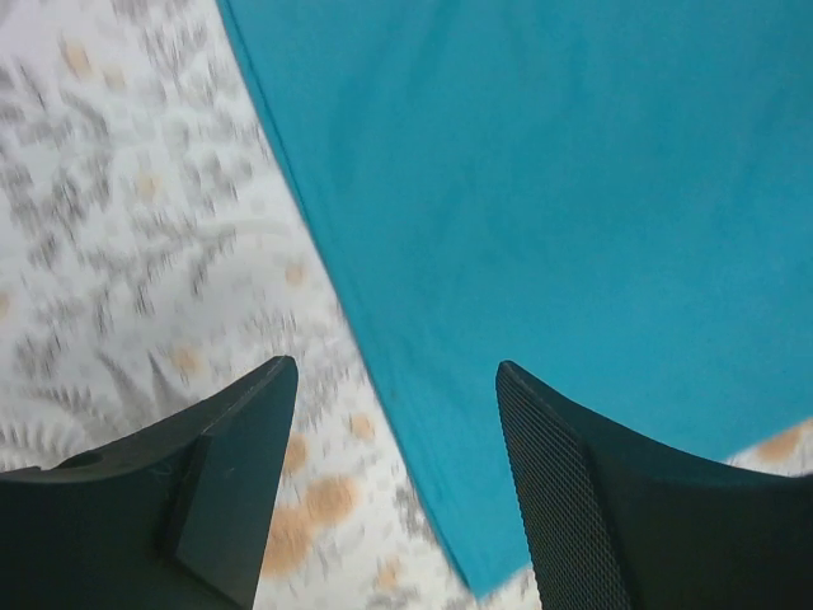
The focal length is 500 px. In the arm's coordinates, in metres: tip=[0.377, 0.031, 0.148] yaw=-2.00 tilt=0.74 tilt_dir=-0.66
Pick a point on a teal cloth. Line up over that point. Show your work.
Teal cloth: at (563, 187)
Where the gripper would land: (345, 302)
Error right in the picture ≈ 0.130 m
Error up in the picture ≈ 0.066 m
Picture right, in the arm's axes = (cos(yaw), sin(yaw)) = (cos(-2.00), sin(-2.00)) = (-0.416, -0.909)
Picture up, in the arm's axes = (-sin(yaw), cos(yaw)) = (0.909, -0.416)
Move = error right × picture right + error up × picture up = 0.130 × (-0.416, -0.909) + 0.066 × (0.909, -0.416) = (0.006, -0.146) m
Target = tip + move = (0.377, 0.031) + (0.006, -0.146) = (0.383, -0.115) m
Distance to move = √(0.006² + (-0.146)²) = 0.146 m
Lined up before moving (within 0.02 m)? 0.146 ≥ 0.02, so no
